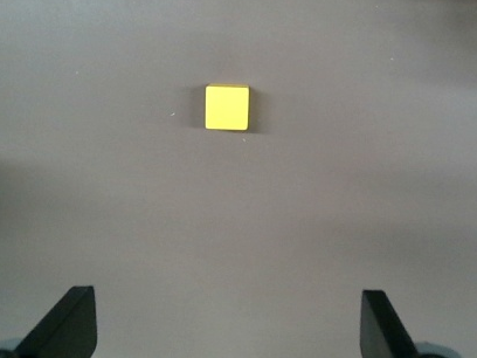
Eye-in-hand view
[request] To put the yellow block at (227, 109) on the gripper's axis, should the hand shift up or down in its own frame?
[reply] Up.
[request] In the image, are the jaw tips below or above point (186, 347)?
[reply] Above.
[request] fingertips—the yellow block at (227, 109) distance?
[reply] 37.5 cm.
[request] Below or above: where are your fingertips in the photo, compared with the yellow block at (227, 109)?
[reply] Below.
